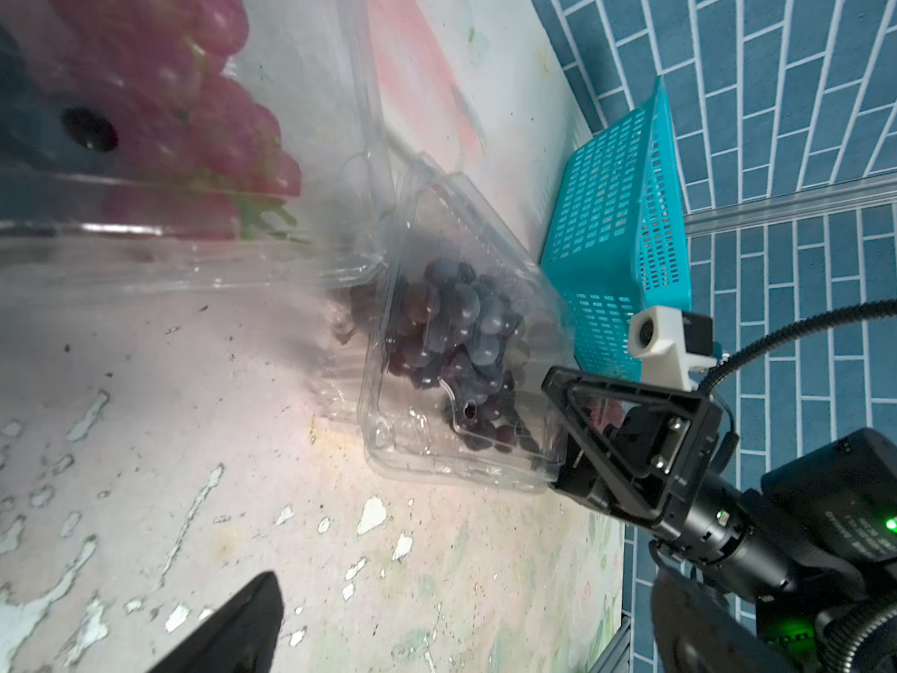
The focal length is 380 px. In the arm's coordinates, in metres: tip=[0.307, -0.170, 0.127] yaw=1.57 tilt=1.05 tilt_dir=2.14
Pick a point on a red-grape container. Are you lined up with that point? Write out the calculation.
Red-grape container: at (174, 263)
Spot straight below the gripper: (241, 488)
Error right in the picture ≈ -0.025 m
Error up in the picture ≈ 0.086 m
Picture right, in the arm's axes = (cos(yaw), sin(yaw)) = (cos(1.57), sin(1.57)) = (0.001, 1.000)
Picture up, in the arm's axes = (-sin(yaw), cos(yaw)) = (-1.000, 0.001)
Move = error right × picture right + error up × picture up = -0.025 × (0.001, 1.000) + 0.086 × (-1.000, 0.001) = (-0.086, -0.025) m
New position = tip + move = (0.307, -0.170) + (-0.086, -0.025) = (0.221, -0.195) m
Length of the move = √((-0.086)² + (-0.025)²) = 0.090 m
Lined up (within 0.02 m)? 0.090 ≥ 0.02, so no
